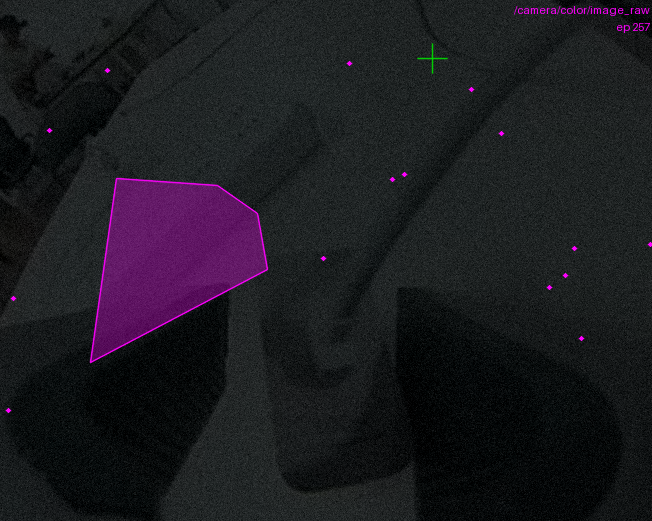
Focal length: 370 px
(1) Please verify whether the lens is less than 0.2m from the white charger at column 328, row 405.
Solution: yes
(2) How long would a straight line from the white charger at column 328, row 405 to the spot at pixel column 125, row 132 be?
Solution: Somewhere around 0.533m.
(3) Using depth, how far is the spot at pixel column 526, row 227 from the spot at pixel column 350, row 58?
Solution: About 0.194m apart.
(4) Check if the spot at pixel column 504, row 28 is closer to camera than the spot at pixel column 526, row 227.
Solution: no
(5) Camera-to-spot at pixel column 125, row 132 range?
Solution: Somewhere near 0.489m.
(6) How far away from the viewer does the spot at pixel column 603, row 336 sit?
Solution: Depth: 0.107m.
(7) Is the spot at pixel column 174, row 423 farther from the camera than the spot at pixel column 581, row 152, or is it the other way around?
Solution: The spot at pixel column 581, row 152 is more distant.
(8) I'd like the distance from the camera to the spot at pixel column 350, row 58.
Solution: 0.255m.
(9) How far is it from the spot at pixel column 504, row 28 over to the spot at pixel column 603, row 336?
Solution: Best guess: 0.174m.
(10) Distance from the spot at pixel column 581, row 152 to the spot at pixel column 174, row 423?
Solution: 0.161m or so.
